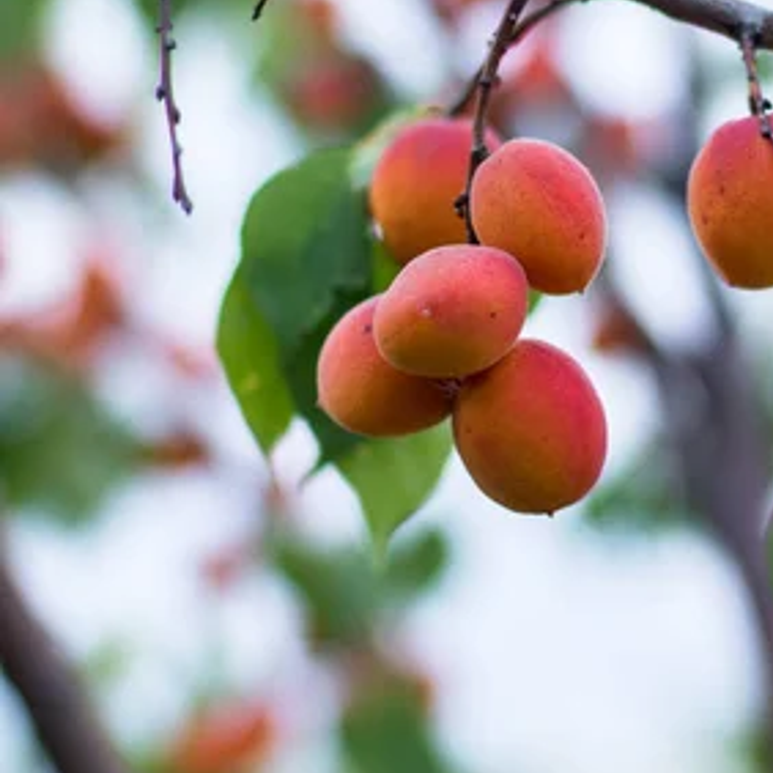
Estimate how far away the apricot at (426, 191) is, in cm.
167.5
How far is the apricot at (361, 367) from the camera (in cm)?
161.2
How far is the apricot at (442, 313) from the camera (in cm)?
158.4
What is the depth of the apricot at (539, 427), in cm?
160.0
